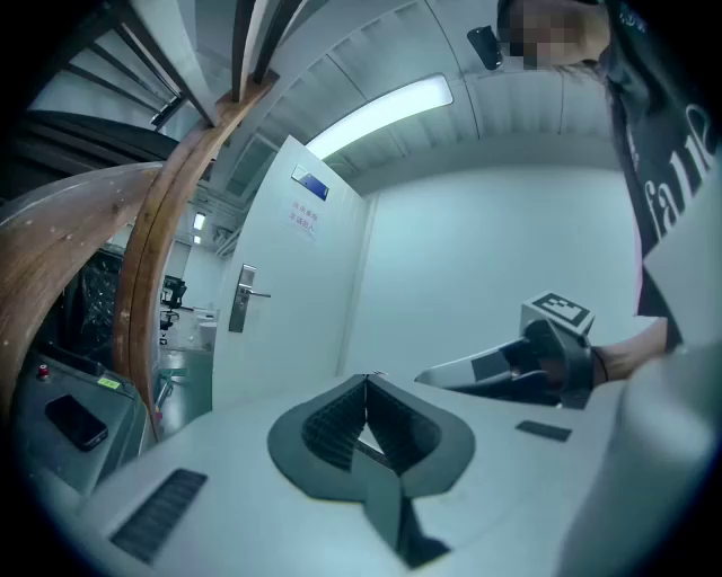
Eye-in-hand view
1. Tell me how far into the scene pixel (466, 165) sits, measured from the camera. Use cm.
103.8
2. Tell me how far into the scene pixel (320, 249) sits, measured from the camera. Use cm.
111.0
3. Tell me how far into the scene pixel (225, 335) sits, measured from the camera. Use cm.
67.4
